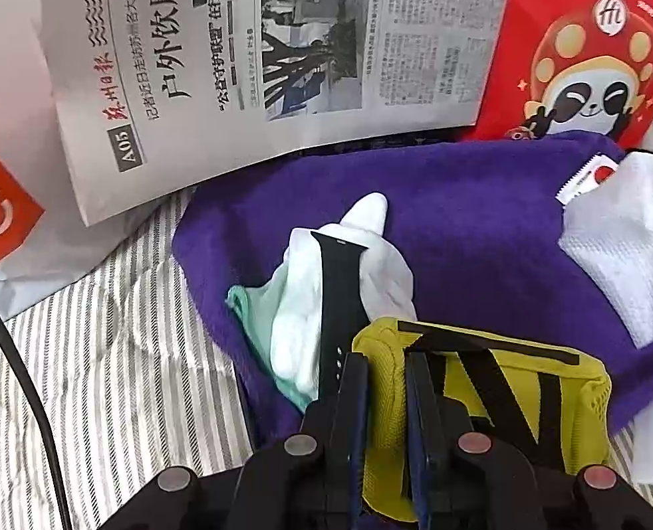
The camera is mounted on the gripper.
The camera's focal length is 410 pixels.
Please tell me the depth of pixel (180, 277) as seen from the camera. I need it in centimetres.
I'd say 24.5 cm.

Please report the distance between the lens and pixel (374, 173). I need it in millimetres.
262 mm, roughly.

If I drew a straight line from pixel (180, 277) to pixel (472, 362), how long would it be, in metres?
Roughly 0.187 m in a straight line.

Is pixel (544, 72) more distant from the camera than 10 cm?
yes

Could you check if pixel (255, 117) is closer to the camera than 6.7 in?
no

